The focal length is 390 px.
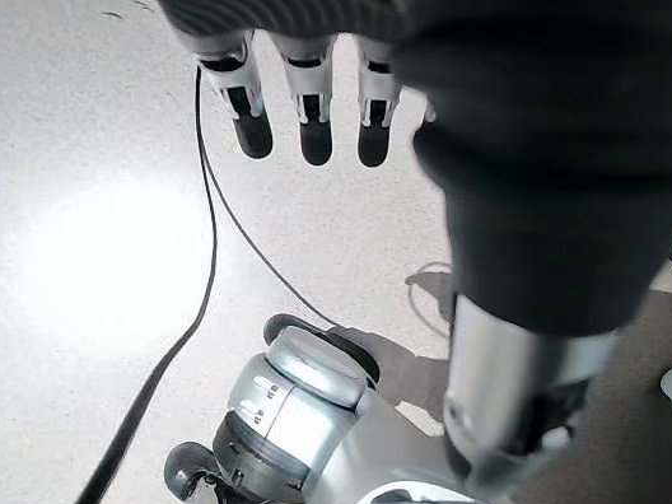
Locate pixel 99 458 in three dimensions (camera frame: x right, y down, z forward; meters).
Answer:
(-0.336, 0.294, 0.552)

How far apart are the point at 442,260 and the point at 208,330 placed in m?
0.397

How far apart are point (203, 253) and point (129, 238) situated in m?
0.111

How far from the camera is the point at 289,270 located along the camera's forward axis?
0.625m

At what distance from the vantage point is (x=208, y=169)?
633 millimetres

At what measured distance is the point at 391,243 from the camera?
65.8 centimetres

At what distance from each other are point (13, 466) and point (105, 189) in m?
0.415

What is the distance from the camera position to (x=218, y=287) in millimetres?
605

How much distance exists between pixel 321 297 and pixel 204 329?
0.186 m

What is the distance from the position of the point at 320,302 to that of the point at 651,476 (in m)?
0.628

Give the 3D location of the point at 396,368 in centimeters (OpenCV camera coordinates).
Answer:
(9.8, 18.7, 62.1)

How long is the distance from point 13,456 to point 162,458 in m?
0.203

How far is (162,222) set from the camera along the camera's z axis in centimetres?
61.1

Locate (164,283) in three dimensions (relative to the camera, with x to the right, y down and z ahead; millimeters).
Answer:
(-261, 47, 597)

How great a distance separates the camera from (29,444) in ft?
1.800

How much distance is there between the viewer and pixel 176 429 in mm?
567

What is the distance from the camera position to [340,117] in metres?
0.685

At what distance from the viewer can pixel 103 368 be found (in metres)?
0.570
